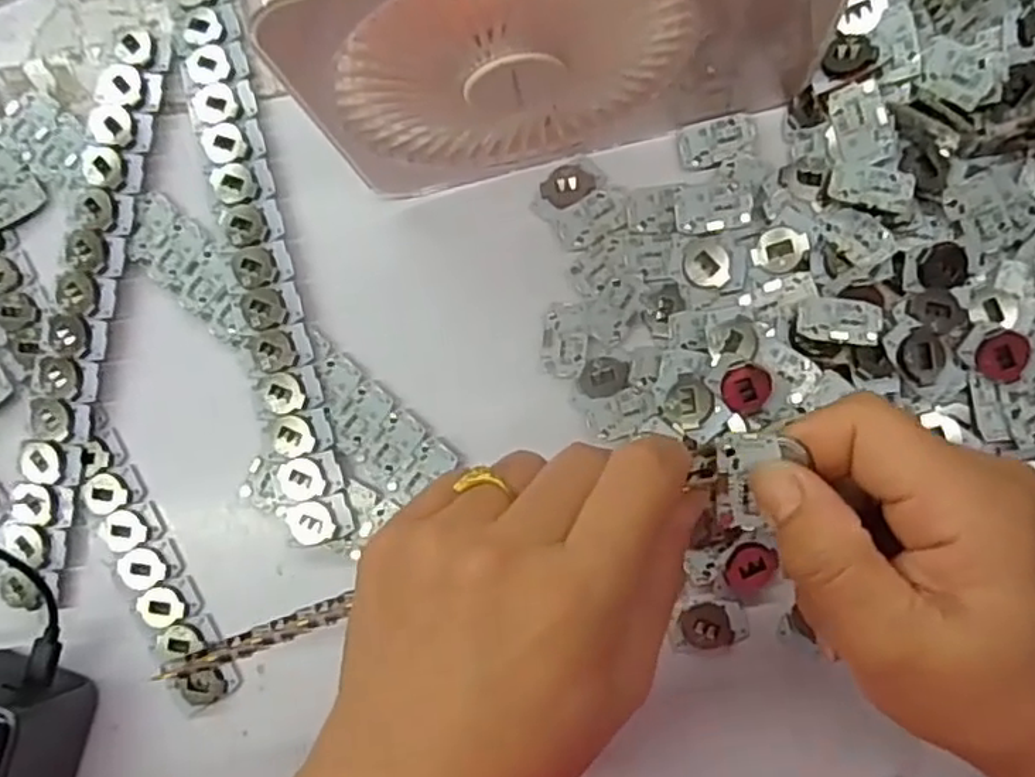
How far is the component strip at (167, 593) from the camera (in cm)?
33.6
